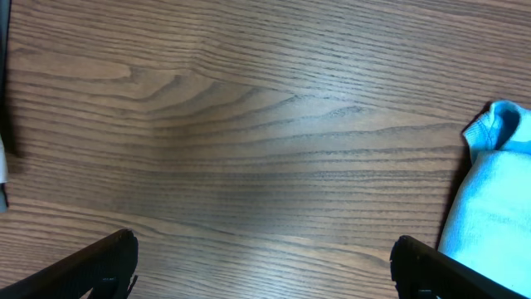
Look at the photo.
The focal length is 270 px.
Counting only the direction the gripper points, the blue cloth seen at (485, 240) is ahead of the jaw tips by 3.6 inches.
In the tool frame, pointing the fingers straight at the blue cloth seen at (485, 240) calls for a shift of 7.0 inches right and 3.4 inches down.
